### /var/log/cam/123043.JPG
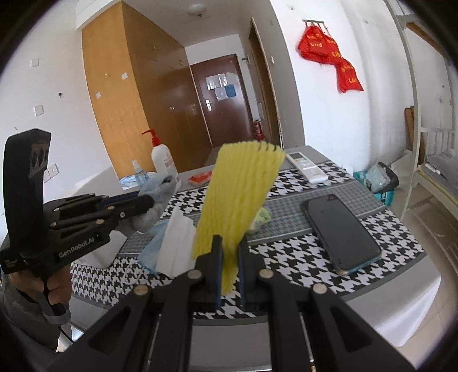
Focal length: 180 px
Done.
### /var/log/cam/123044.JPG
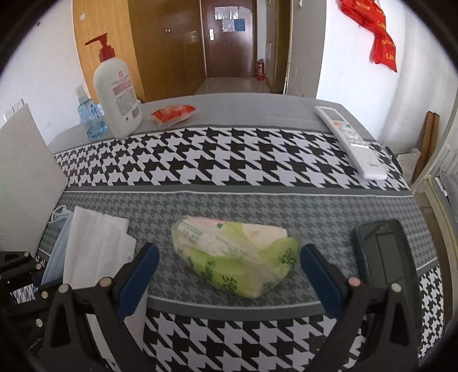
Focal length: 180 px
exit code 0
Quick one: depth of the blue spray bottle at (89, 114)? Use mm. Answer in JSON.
{"value_mm": 239}
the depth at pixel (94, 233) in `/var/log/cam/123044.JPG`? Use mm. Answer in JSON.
{"value_mm": 102}
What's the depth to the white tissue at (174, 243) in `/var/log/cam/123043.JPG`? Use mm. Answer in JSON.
{"value_mm": 267}
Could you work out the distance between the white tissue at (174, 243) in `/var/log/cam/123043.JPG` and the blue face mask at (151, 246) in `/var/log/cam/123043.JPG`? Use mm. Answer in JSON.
{"value_mm": 39}
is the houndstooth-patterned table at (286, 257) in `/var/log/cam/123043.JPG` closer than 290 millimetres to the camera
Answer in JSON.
{"value": true}
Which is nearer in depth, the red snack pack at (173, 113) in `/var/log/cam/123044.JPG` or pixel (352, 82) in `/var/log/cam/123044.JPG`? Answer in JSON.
{"value": "red snack pack at (173, 113) in `/var/log/cam/123044.JPG`"}
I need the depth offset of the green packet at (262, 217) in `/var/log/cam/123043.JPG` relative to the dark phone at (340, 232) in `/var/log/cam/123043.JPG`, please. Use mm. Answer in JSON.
{"value_mm": 65}
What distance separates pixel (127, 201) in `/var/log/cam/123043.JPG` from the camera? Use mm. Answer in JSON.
{"value_mm": 151}
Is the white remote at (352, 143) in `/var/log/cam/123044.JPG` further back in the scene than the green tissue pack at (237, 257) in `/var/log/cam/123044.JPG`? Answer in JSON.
{"value": true}
